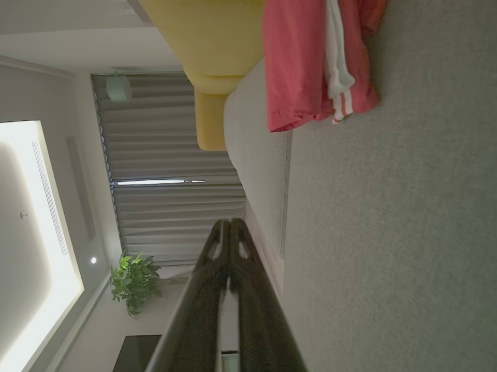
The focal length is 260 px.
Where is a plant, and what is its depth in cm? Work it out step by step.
Position in the image: (133, 279)
Edge pixels: (133, 259), (137, 313)
Span in the image = sqrt((137 - 133)**2 + (313 - 259)**2) = 54 px
Real span ~ 72.4 cm
Depth = focal length * real span / span in the image = 260 * 72.4 / 54 = 348.6 cm
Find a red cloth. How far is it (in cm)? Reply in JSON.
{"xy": [294, 18], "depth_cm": 18.3}
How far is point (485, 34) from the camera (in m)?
0.102
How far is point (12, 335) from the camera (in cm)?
242.5
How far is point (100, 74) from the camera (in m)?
3.291
